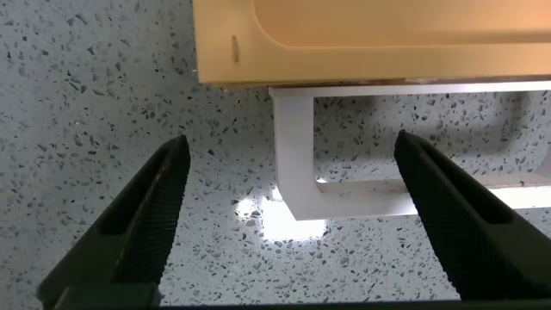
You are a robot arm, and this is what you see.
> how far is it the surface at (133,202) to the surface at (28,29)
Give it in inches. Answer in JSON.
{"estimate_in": 4.5}
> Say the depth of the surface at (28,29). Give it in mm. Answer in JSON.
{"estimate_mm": 131}
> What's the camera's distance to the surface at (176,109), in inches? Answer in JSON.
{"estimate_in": 5.7}
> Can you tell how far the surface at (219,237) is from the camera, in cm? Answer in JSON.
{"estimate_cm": 16.3}
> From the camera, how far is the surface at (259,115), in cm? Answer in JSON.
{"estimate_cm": 14.7}
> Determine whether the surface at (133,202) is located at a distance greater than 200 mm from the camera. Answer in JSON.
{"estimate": false}
